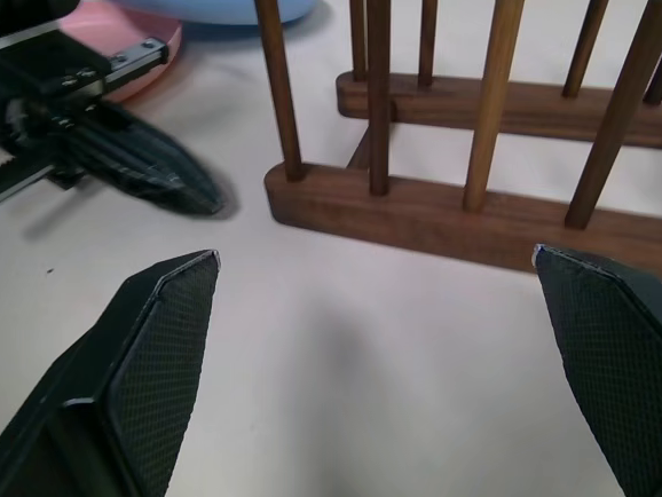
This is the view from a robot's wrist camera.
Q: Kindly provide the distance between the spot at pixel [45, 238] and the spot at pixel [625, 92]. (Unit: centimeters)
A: 23.9 centimeters
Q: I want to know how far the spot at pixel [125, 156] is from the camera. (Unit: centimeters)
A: 19.6 centimeters
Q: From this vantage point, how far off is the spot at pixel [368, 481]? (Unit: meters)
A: 0.130 meters
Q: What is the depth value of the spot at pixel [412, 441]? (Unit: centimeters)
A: 13.6 centimeters
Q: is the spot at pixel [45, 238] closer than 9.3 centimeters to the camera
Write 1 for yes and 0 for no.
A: 0
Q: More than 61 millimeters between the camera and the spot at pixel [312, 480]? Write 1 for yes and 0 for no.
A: 1
